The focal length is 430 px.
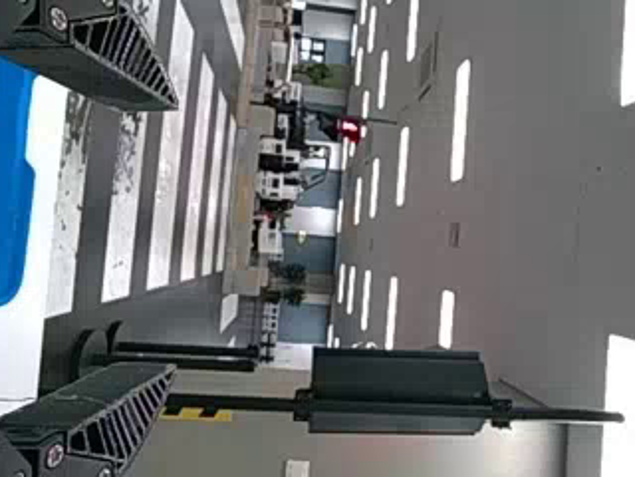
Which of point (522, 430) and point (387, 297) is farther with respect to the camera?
point (387, 297)

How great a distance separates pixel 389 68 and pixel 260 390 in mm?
7217

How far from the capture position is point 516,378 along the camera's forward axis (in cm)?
294.4

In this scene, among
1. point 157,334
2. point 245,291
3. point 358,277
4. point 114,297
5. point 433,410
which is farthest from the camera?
point 358,277

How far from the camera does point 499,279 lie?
10.941 ft

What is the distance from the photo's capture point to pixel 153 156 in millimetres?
3024

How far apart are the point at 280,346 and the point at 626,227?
34.014ft

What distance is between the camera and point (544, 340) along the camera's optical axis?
2.649m

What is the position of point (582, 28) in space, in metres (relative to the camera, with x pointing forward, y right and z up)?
(2.534, 1.620, 1.282)

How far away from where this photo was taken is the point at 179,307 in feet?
13.282

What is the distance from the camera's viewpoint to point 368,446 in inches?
90.48

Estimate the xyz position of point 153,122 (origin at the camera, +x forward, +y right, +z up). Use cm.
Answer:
(296.2, -111.4, 79.4)

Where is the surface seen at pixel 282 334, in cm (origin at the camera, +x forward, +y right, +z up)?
(1172.6, -92.9, -261.8)

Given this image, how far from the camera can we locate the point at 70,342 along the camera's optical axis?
6.960 feet

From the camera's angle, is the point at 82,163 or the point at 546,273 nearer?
the point at 82,163

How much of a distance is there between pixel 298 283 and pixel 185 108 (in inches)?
331.06

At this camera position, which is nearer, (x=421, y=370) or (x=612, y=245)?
(x=421, y=370)

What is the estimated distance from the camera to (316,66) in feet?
37.042

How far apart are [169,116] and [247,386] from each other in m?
2.076

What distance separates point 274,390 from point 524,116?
263.7cm

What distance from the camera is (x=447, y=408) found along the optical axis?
159.5 centimetres

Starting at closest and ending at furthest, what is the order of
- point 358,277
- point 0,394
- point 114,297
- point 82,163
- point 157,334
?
point 0,394
point 82,163
point 114,297
point 157,334
point 358,277

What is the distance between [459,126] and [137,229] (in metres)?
3.263
